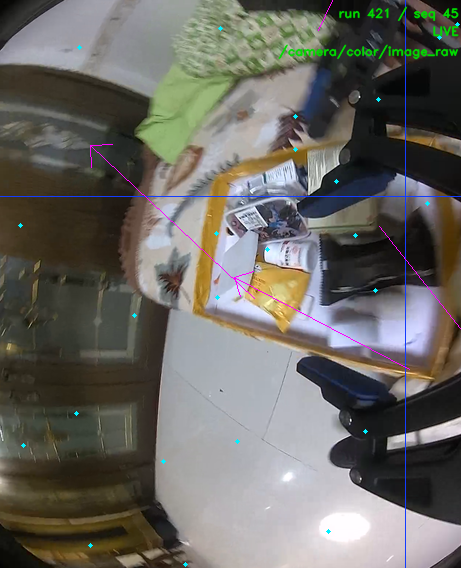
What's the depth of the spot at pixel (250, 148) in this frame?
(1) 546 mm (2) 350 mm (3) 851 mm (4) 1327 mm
2
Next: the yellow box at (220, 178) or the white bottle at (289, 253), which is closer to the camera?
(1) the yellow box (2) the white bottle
2
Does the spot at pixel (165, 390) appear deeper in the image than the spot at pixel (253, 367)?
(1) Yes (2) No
1
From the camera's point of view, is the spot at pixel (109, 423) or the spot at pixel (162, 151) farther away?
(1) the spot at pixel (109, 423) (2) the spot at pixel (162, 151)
1
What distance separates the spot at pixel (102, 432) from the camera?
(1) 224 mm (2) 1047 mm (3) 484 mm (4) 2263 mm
2
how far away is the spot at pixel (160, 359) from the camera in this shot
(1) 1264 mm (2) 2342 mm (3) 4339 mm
1
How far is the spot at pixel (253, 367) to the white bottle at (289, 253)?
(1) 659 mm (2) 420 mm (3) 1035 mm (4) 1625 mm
1
